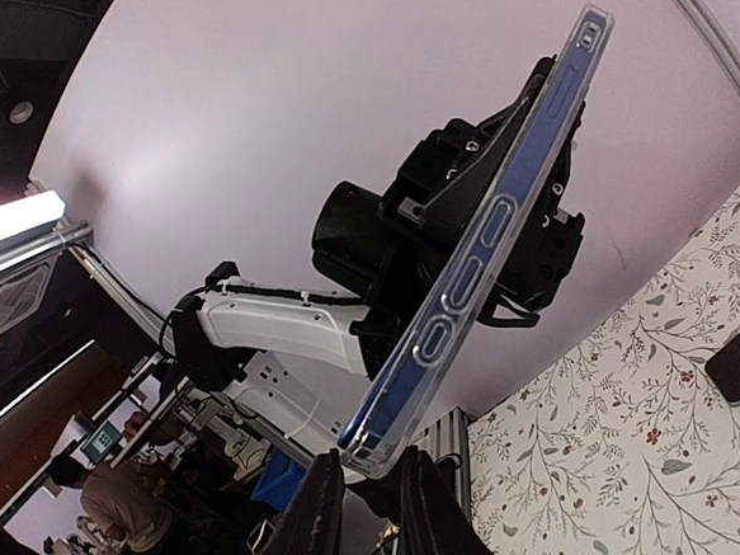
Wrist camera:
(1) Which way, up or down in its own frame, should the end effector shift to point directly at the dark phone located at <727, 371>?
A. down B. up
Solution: A
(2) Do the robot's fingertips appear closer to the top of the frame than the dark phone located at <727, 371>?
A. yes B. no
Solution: B
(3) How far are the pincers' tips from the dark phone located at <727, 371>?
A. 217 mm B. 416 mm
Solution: B
